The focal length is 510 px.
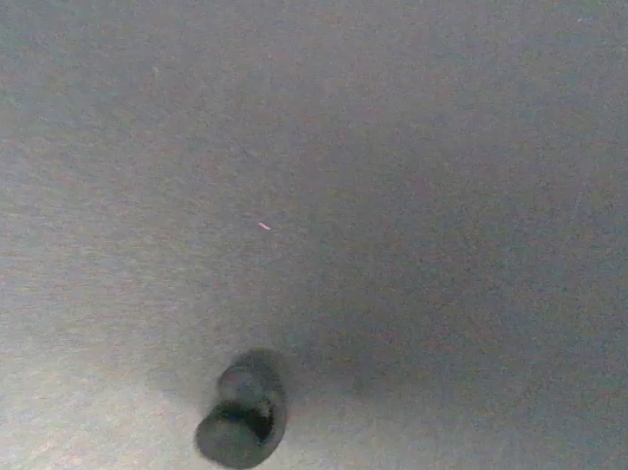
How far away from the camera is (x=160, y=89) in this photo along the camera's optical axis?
14.7 centimetres

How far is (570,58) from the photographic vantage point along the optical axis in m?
0.163

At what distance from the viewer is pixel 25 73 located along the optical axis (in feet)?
0.467

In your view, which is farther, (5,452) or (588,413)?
(588,413)

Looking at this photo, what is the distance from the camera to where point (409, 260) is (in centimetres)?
15.1

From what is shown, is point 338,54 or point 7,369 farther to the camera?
point 338,54

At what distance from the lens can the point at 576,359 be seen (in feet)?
0.504

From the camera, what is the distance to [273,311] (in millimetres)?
144

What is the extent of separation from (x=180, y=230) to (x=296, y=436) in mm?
66

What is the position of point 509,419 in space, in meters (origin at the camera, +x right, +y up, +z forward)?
(0.054, -0.052, 0.149)

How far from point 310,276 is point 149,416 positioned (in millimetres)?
59

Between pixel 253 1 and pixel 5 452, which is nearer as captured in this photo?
pixel 5 452

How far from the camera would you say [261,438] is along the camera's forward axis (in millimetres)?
138

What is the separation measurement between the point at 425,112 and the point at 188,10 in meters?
0.077

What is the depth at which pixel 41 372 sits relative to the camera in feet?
0.442

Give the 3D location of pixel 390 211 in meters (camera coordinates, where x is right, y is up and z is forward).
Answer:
(0.022, 0.007, 0.151)

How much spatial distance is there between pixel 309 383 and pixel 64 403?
0.069 meters

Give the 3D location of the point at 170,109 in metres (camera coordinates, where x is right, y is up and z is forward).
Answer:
(-0.042, 0.037, 0.147)

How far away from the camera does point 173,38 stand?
149 mm

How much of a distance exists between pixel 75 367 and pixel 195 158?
0.068m

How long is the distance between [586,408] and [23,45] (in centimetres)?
19.4
